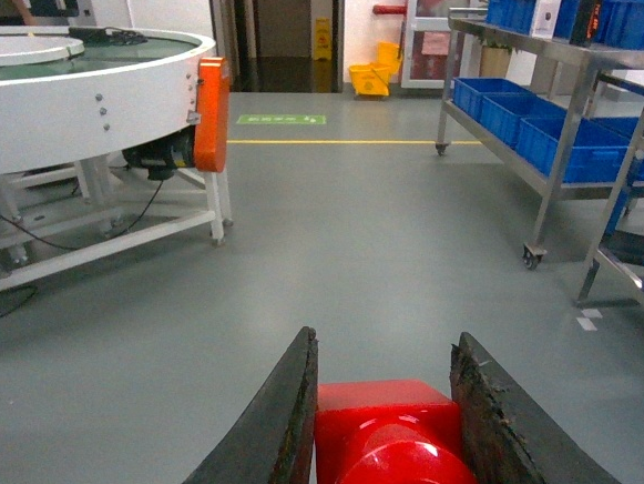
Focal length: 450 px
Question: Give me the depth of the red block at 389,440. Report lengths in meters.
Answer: 0.08 meters

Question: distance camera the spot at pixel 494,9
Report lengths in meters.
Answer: 2.58 meters

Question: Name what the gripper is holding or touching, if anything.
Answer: A red object

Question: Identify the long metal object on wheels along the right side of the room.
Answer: It is a metal shelving rack.

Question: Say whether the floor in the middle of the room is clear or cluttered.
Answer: The floor in the middle of the room is clear.

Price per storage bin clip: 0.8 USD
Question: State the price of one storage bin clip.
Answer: One storage bin clip costs 0.8 USD.

